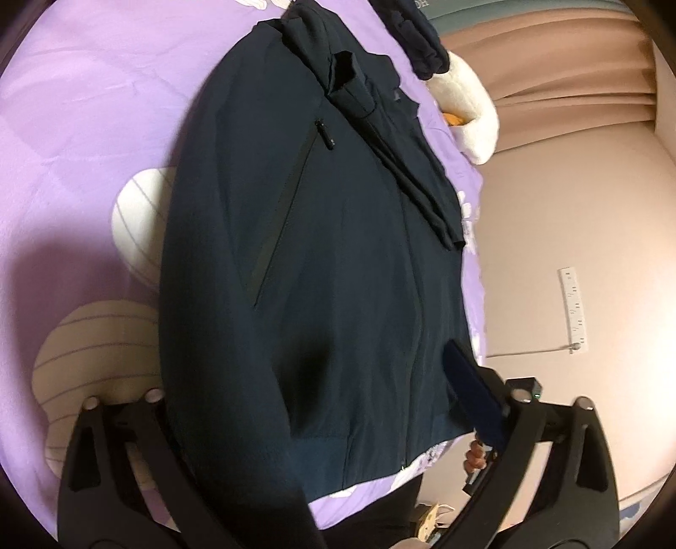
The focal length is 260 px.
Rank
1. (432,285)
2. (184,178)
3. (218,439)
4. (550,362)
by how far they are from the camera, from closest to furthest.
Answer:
(218,439), (184,178), (432,285), (550,362)

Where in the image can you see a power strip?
(573, 308)

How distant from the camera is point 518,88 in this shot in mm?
956

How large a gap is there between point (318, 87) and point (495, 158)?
1.745m

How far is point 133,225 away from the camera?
0.081 meters

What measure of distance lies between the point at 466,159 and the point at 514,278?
68.2cm

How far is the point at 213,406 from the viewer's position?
67 millimetres

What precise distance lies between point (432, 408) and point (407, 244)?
20.6 cm

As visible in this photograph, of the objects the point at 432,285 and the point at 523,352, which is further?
the point at 523,352

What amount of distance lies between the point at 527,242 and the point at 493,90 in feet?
2.983

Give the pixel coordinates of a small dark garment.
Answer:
(418, 42)

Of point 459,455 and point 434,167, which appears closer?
point 434,167

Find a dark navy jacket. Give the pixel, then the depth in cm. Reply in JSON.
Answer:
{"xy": [321, 254], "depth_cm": 16.6}

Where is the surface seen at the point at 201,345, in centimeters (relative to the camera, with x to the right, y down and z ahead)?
(-4.4, 2.5, 7.4)

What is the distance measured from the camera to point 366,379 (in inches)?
6.85

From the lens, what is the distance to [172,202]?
0.282 ft

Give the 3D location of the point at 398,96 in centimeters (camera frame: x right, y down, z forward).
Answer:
(13.2, -37.4, 46.6)

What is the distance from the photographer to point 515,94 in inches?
39.60

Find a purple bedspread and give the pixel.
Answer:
(85,106)

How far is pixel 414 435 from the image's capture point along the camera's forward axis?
0.221m

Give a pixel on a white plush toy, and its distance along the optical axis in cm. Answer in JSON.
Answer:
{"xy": [469, 110], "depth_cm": 68.7}

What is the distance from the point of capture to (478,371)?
0.081 meters
